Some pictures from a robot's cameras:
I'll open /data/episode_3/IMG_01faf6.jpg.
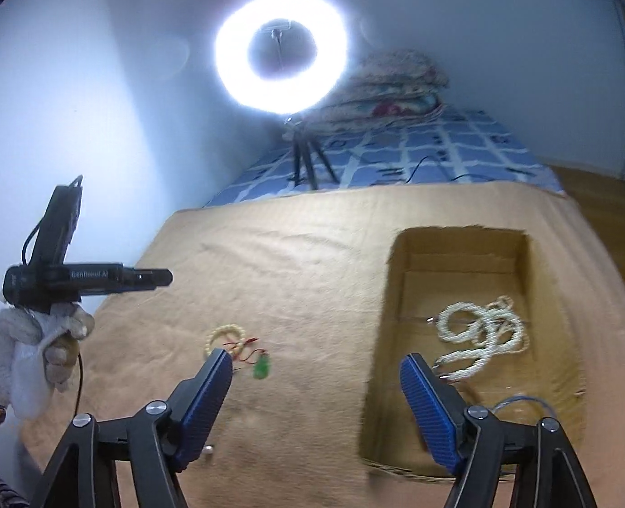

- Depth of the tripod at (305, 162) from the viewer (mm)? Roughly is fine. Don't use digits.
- six hundred five millimetres
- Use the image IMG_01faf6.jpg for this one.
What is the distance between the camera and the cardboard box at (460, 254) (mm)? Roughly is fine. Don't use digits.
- three hundred ten millimetres
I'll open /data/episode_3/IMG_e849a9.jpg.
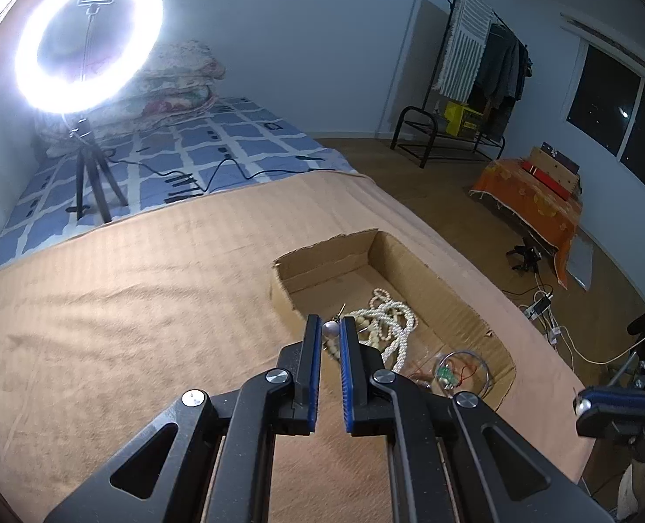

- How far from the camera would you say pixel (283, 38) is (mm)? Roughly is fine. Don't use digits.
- one thousand one hundred thirty-seven millimetres
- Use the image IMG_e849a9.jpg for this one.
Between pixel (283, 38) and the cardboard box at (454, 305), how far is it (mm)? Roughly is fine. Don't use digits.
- one thousand six hundred seventeen millimetres
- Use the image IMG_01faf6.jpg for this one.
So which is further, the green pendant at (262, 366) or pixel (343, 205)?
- pixel (343, 205)
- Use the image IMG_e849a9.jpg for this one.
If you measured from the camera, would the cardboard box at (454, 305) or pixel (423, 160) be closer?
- the cardboard box at (454, 305)
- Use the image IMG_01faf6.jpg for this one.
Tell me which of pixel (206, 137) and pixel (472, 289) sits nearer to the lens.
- pixel (472, 289)
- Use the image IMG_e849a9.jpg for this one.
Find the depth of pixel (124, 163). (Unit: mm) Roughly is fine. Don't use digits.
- five hundred forty-five millimetres
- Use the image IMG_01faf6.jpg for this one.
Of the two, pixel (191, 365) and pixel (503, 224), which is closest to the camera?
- pixel (191, 365)
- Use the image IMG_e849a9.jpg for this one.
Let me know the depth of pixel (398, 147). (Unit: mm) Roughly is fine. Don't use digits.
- one thousand nine hundred forty-nine millimetres
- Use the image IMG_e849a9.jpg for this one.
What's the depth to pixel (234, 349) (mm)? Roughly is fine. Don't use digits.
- two hundred sixty-seven millimetres
